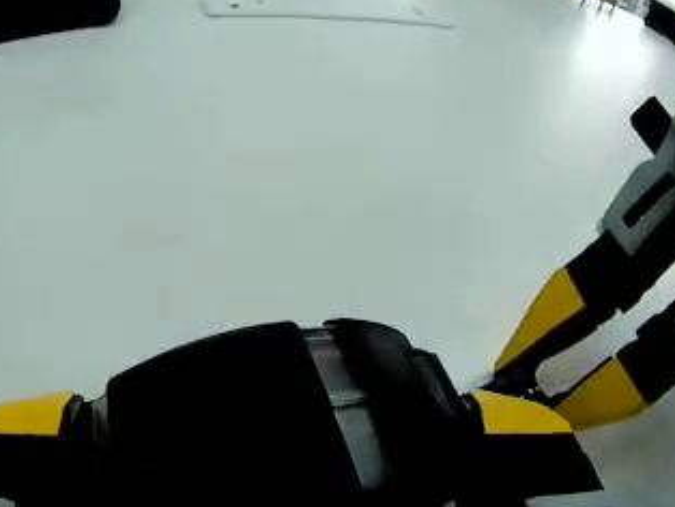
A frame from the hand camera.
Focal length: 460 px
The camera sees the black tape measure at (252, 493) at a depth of 6.8 centimetres.
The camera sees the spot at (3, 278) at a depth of 15.3 centimetres.
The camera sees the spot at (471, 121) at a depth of 32.7 centimetres.
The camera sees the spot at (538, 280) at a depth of 22.5 centimetres.
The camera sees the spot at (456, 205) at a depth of 25.1 centimetres.
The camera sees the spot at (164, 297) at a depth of 17.1 centimetres.
